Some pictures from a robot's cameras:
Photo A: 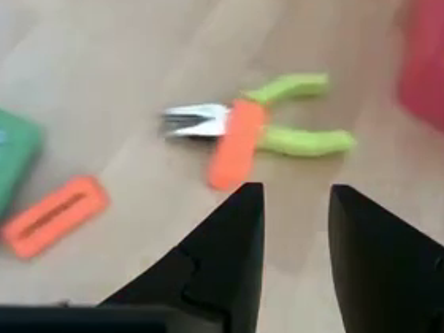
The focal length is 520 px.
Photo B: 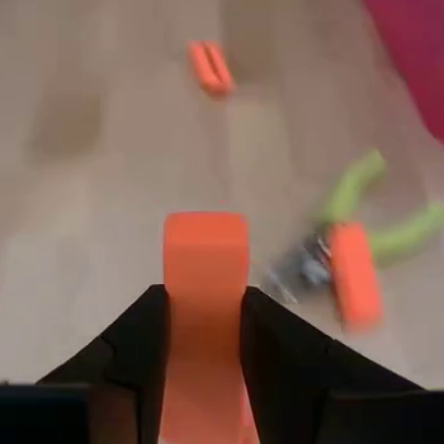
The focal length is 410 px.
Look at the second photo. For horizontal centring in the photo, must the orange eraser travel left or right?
Left

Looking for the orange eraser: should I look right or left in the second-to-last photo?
Left

